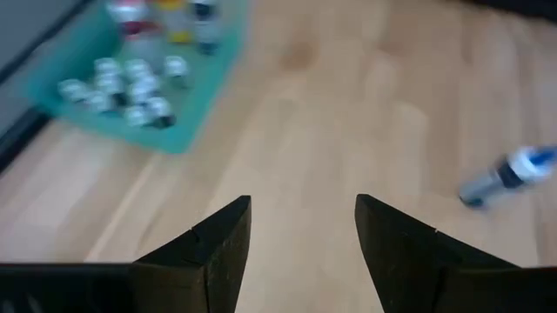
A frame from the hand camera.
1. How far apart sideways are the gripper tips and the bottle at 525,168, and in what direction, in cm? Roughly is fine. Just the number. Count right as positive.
23
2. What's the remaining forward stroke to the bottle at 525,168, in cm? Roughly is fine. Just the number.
15
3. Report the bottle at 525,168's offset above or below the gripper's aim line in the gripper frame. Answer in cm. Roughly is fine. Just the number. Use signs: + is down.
4
